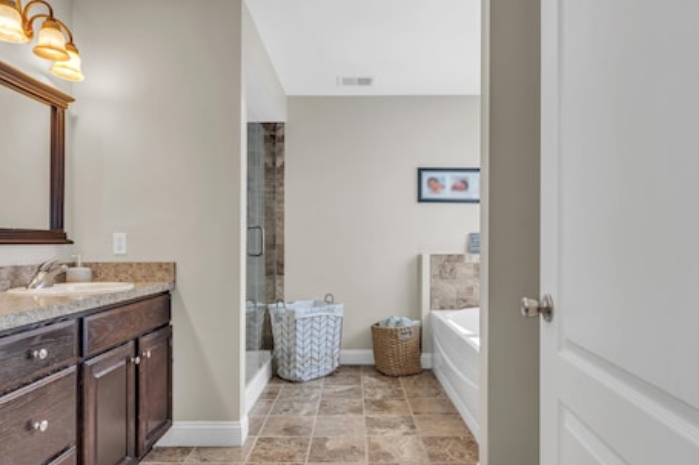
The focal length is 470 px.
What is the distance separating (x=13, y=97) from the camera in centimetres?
214

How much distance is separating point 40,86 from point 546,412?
8.43ft

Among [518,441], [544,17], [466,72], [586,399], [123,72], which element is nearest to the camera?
[586,399]

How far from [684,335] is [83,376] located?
6.05 feet

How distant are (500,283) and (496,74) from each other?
899 mm

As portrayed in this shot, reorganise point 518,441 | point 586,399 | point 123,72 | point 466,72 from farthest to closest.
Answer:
1. point 466,72
2. point 123,72
3. point 518,441
4. point 586,399

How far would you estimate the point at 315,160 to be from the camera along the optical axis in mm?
4400

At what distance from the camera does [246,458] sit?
96.1 inches

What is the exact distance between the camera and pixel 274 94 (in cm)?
376

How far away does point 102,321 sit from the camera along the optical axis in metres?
1.84

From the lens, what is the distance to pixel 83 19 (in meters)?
2.60

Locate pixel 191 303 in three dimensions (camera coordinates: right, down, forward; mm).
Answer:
(-878, 393, 2581)

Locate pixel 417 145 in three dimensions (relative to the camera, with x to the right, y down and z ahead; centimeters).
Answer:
(64, -82, 440)

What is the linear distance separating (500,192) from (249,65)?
1736mm

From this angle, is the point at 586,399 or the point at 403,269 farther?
the point at 403,269

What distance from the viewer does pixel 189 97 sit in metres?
2.59

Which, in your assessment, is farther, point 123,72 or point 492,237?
point 123,72

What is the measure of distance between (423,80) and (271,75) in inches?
51.1

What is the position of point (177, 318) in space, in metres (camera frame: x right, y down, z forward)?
(-0.95, 0.48, 2.58)

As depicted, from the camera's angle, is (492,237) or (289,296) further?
(289,296)

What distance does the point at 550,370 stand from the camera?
1048 millimetres

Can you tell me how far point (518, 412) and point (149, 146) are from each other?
2295 mm

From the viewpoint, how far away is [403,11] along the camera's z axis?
2.78 meters
